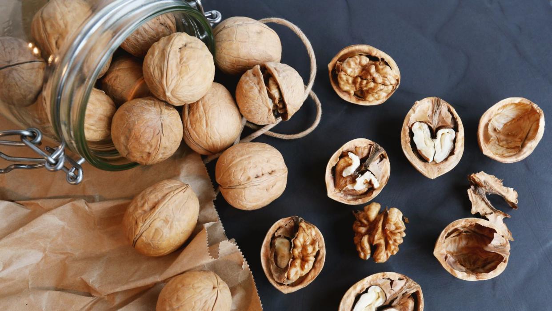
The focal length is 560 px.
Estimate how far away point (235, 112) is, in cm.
28.6
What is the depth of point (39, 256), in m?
0.27
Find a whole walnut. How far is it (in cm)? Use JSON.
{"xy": [161, 217], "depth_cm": 26.4}
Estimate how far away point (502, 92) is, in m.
0.33
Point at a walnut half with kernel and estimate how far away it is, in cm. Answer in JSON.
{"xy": [292, 254], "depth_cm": 28.3}
